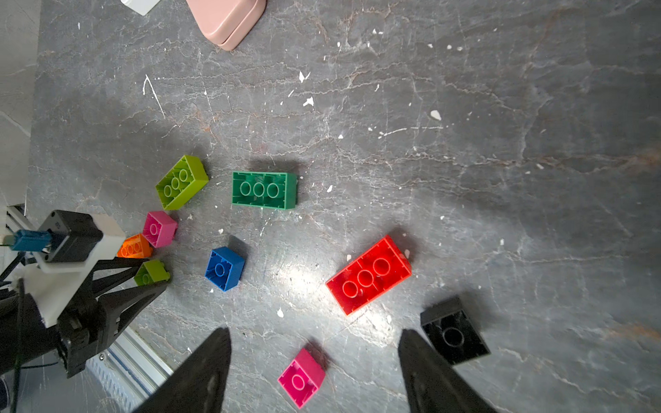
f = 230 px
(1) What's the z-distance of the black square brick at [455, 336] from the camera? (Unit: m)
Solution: Somewhere near 0.168m.
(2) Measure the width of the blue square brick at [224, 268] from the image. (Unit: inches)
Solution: Looks like 1.6in.
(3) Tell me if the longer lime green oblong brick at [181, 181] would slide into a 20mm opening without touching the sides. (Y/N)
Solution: N
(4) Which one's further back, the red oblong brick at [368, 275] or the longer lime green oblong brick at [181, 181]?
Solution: Probably the longer lime green oblong brick.
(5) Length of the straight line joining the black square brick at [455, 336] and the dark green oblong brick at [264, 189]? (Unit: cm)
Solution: Looks like 19.2cm.
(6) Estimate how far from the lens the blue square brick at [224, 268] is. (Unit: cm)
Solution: I'd estimate 25.1cm.
